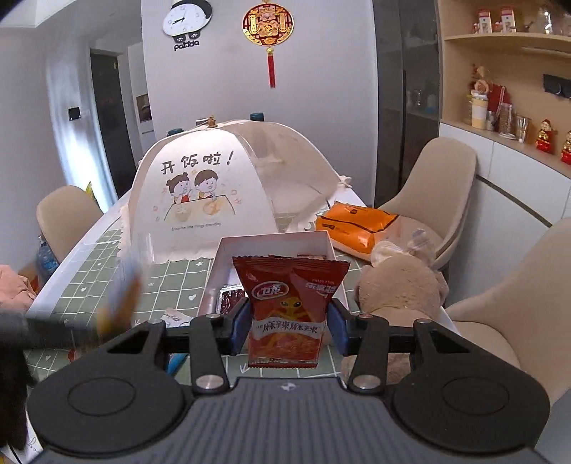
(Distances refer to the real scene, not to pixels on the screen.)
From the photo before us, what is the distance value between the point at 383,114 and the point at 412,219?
3.327ft

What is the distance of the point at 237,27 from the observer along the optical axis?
1.49m

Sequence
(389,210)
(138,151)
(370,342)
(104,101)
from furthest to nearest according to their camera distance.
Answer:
(138,151) > (104,101) > (389,210) > (370,342)

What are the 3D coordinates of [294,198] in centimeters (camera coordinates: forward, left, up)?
(70.6, -1.9, 11.2)

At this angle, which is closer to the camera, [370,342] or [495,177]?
[370,342]

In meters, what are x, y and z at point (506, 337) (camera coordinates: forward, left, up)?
(0.600, -0.707, -0.311)

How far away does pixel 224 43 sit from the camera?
5.067 feet

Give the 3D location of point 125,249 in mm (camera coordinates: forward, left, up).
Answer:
(594, 418, -22)

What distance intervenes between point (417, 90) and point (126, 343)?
1776mm

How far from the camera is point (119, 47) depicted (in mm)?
2613

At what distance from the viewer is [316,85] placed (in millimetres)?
1778

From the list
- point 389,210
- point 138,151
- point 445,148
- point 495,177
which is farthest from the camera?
point 138,151

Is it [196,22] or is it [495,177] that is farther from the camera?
[196,22]

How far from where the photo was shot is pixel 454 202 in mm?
1012

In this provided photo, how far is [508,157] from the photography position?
73.6cm

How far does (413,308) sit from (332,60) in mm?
2022

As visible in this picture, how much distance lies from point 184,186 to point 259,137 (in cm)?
26.0

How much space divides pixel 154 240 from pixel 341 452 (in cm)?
61.7

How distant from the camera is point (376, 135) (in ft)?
6.59

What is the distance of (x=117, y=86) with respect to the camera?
9.577 ft

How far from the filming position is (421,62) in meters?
1.17

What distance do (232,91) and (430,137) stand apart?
1426 mm
